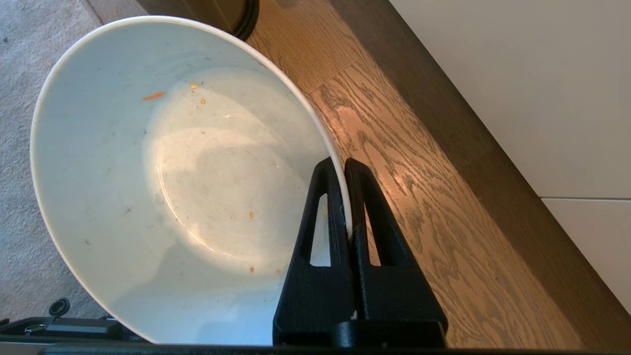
lens-to-spot at (461,87) distance (millimetres): 527
distance from the spot at (49,19) to the spot at (513,196) (millimetres): 1046
the spot at (544,125) depth (millimetres): 415
the spot at (513,196) range from camera (millimetres): 638
the spot at (269,32) depth (millimetres): 668
